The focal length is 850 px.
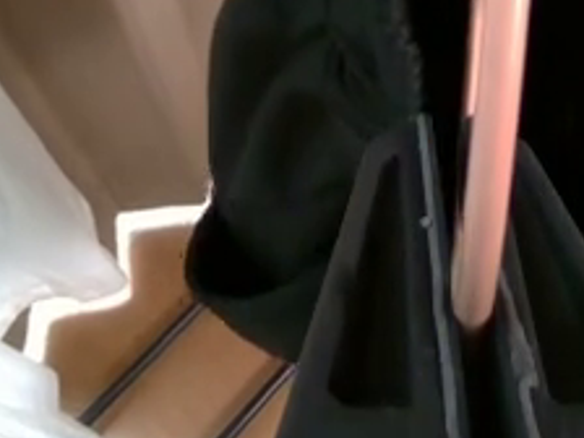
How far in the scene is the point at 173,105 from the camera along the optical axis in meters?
1.103

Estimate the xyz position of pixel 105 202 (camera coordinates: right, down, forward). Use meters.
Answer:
(-0.244, -0.025, 1.156)

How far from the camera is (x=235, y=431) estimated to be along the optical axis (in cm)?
116.7

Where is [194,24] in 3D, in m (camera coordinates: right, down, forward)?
(-0.115, -0.234, 1.022)

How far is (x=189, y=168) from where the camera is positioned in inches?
48.60

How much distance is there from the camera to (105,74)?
97.7 centimetres

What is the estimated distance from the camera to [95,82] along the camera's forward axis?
0.974m

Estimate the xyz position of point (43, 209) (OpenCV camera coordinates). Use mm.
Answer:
(-220, -10, 787)

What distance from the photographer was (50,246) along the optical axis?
0.822 m

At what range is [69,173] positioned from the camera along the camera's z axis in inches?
41.70

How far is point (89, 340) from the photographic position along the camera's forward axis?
4.048 ft

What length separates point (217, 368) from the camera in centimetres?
121.4
